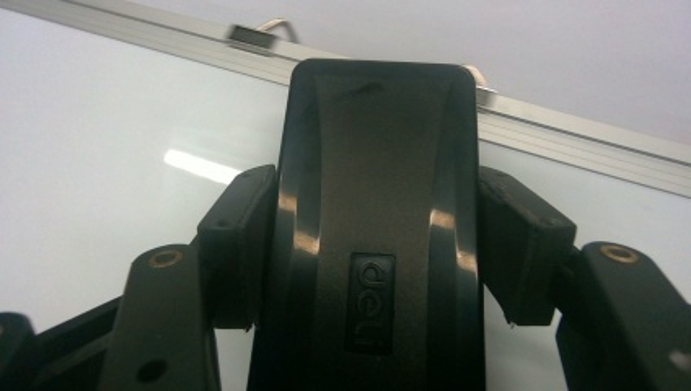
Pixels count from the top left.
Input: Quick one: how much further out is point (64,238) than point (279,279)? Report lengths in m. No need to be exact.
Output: 0.04 m.
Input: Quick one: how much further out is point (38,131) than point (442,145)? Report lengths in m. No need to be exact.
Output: 0.05 m.
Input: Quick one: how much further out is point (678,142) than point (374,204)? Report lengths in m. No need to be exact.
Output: 0.04 m.
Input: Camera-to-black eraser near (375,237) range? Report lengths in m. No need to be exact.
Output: 0.08 m.
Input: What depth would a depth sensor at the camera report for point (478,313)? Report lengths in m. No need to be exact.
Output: 0.07 m.
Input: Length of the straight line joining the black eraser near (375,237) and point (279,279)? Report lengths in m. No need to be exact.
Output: 0.02 m.
